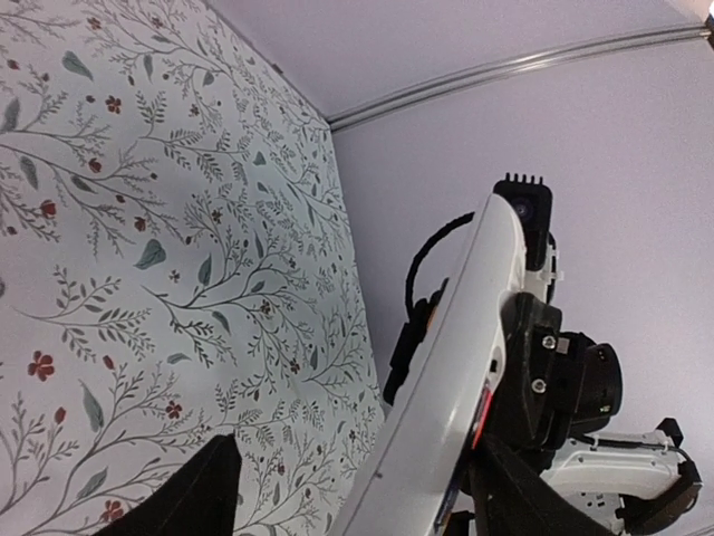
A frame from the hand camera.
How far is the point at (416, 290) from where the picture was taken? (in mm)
Around 706 millimetres.

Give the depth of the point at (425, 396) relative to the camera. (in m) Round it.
0.08 metres or so.

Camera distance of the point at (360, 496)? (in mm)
Approximately 66 millimetres.

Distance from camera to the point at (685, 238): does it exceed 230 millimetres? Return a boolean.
True

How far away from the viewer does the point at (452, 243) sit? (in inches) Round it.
The camera is 27 inches from the point at (452, 243).

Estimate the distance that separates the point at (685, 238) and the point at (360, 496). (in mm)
About 780 millimetres.

